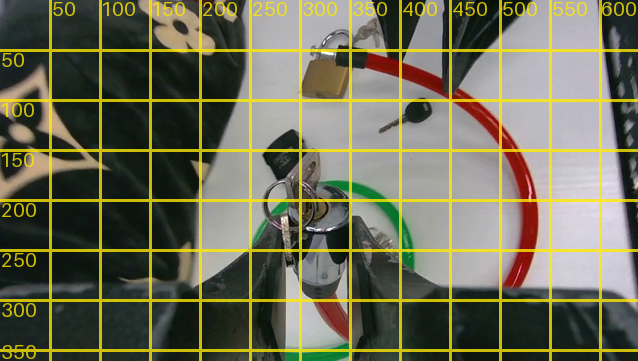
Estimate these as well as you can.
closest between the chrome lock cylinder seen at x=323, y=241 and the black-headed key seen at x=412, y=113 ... chrome lock cylinder
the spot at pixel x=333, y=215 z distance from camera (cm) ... 12.4
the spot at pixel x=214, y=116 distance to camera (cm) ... 49.8
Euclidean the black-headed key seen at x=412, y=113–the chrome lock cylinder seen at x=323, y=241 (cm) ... 27.6
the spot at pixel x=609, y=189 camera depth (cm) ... 26.2
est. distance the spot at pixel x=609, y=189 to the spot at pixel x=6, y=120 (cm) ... 59.9
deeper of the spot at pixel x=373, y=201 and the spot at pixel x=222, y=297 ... spot at pixel x=373, y=201
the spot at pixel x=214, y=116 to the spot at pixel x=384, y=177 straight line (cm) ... 28.8
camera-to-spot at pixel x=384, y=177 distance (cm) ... 36.4
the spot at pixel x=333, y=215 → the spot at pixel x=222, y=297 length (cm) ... 6.5
